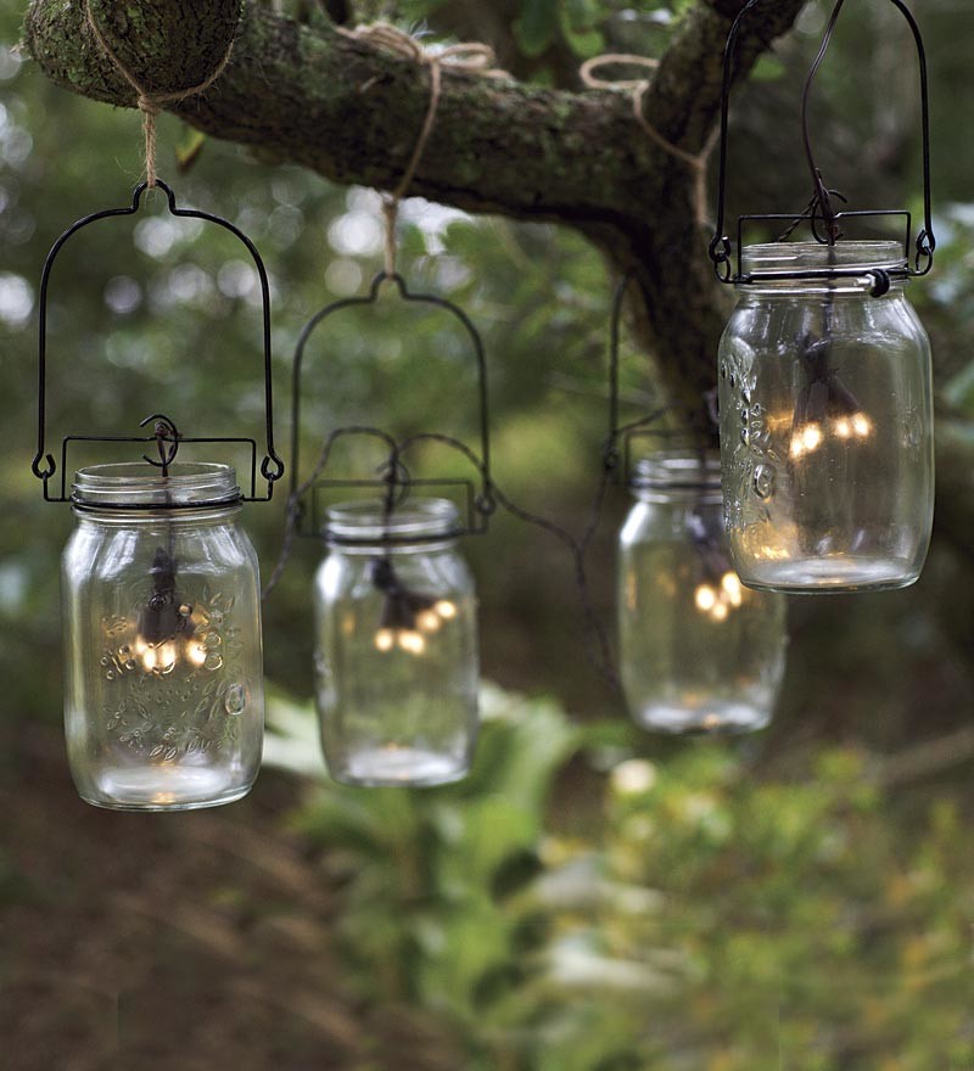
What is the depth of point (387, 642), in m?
1.73
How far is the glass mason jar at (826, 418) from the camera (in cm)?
152.8
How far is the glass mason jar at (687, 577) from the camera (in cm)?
173.8
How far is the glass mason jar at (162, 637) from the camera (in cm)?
154.6
